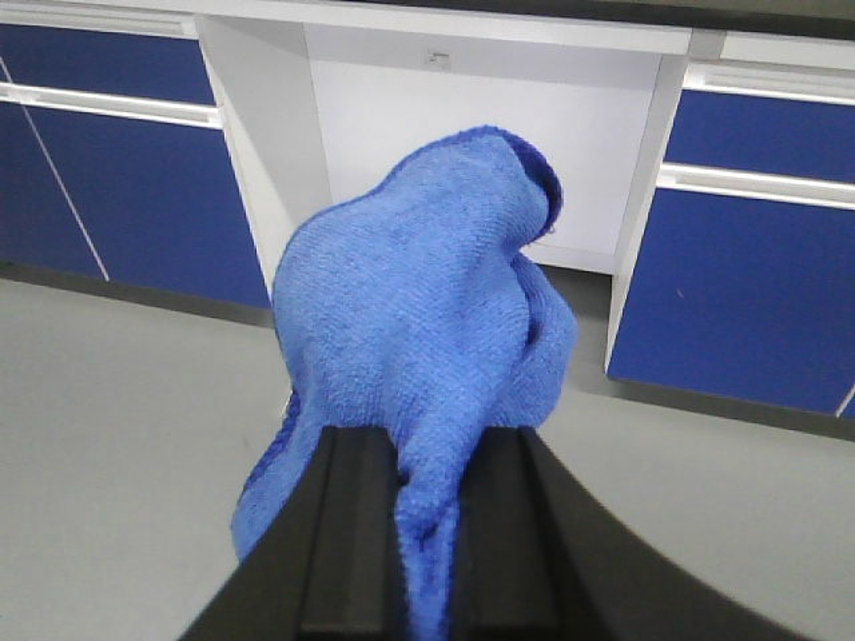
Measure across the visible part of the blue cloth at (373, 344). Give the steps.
Actual span: about 6.5 cm
Endpoints: (274, 298), (540, 422)
Span in the image = sqrt((540 - 274)^2 + (422 - 298)^2) = 293 px
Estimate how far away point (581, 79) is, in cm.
124.0
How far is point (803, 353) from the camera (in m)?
1.091
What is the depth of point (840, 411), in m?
1.160
